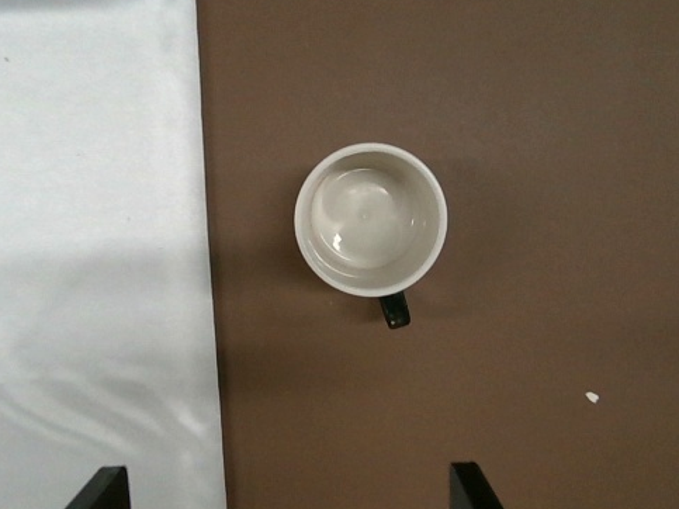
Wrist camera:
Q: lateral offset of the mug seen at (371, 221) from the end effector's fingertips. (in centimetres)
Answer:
right: 4.8 centimetres
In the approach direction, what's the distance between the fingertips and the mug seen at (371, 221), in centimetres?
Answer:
26.3 centimetres
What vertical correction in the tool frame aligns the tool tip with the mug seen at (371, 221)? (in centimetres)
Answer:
up: 7.0 centimetres
